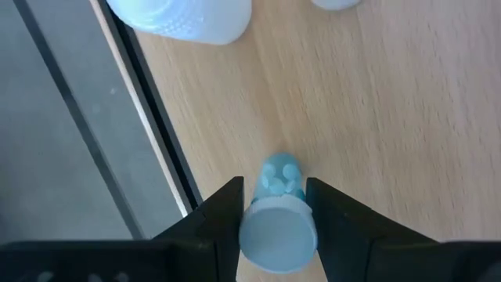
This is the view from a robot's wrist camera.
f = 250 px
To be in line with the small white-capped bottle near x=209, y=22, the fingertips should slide 2.5 centimeters to the left.
